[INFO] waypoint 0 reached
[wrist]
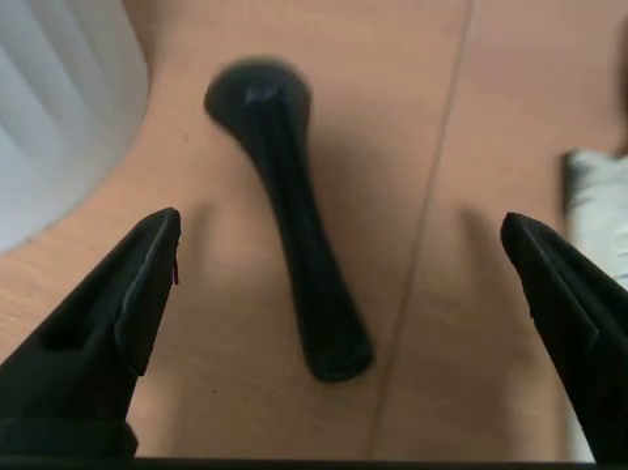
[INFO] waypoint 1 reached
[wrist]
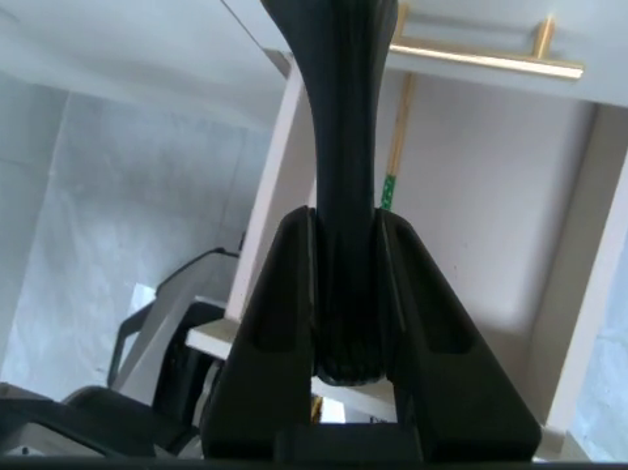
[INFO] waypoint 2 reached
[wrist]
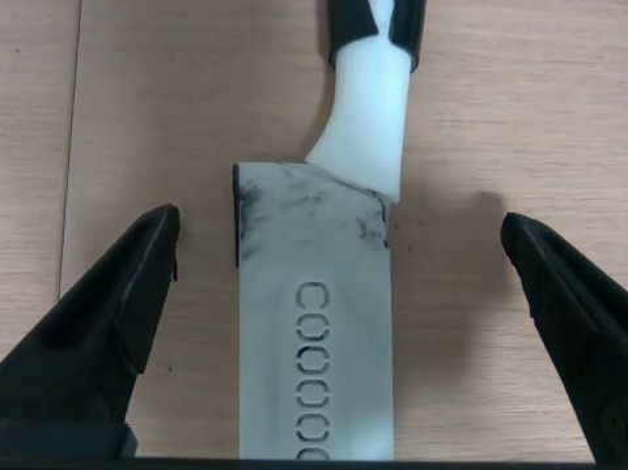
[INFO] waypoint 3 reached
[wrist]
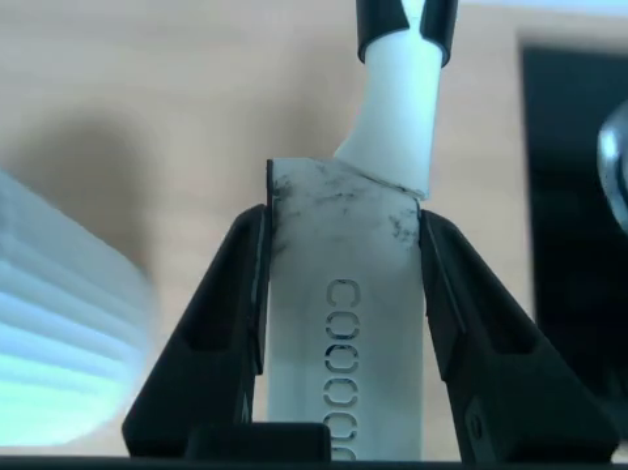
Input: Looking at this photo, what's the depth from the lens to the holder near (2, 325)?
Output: I'd say 8.0 inches.
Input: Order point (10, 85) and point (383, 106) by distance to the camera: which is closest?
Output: Point (383, 106) is in front.
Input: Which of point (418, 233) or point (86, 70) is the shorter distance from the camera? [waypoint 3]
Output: Point (418, 233) sits closer.
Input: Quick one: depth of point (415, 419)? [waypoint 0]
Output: I'd estimate 6.6 inches.
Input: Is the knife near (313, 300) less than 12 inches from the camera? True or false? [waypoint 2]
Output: true
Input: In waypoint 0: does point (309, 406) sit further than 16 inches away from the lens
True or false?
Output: false
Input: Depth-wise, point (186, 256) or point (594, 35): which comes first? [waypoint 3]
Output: I'd say point (186, 256).
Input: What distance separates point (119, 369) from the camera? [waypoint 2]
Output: About 3.4 inches from the camera.
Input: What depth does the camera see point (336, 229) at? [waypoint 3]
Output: Around 5.0 inches.
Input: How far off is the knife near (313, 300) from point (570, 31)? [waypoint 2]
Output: Somewhere around 5.6 inches.
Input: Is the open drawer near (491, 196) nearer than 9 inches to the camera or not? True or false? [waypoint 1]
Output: false
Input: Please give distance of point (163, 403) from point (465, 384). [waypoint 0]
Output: Around 4.7 inches.
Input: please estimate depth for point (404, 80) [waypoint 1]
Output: Close to 23.9 inches.
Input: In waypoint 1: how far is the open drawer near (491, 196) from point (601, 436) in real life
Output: Just about 25.2 inches.
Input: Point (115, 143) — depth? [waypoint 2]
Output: Depth: 6.1 inches.
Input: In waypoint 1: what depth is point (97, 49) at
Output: Looks like 23.1 inches.
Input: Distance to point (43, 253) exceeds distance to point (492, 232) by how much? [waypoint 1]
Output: Approximately 28.3 inches.
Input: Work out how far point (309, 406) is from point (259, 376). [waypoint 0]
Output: Looks like 0.9 inches.
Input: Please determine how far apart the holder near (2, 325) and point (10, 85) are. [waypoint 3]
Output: Estimated: 18.3 inches.
